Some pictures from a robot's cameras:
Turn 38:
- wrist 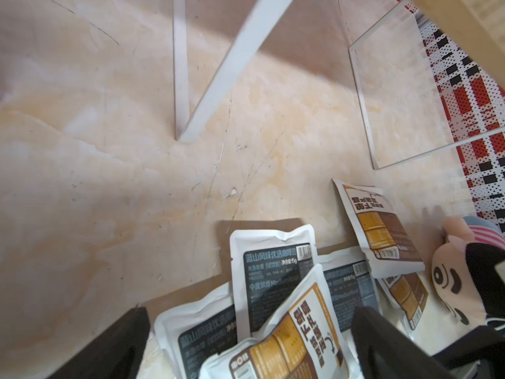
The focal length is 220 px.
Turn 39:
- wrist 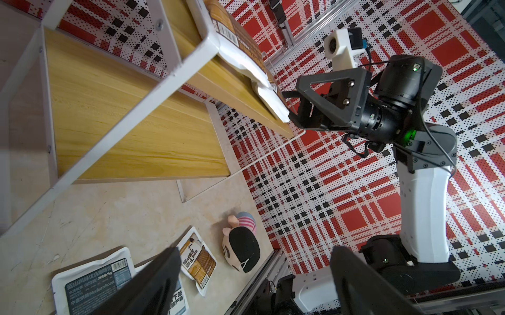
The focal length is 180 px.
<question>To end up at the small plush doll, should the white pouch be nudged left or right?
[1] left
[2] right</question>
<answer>2</answer>
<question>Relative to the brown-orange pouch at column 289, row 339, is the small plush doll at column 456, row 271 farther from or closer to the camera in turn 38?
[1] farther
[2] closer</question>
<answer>1</answer>
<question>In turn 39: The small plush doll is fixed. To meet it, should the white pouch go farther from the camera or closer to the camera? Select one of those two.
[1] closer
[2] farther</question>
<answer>2</answer>
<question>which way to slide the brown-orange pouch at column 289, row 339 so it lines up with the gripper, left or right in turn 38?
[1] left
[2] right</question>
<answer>1</answer>
